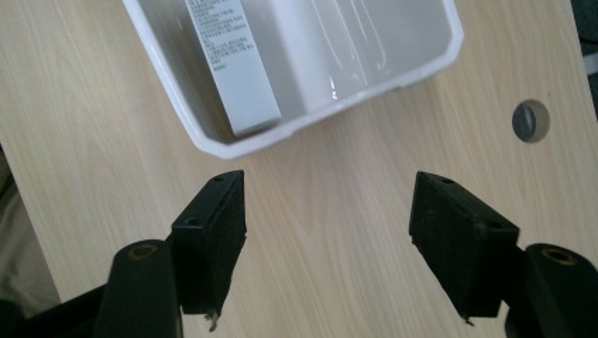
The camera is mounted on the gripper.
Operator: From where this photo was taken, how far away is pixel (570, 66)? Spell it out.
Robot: fourteen inches
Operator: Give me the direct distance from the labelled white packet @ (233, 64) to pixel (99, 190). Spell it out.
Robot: seven inches
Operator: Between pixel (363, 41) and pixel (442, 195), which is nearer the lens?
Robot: pixel (442, 195)
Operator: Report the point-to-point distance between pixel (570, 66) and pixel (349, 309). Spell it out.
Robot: fifteen inches
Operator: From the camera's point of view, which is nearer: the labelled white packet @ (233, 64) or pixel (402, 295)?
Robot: the labelled white packet @ (233, 64)
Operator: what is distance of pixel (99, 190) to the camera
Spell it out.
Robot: eleven inches
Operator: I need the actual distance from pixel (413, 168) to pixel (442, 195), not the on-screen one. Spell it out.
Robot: ten inches
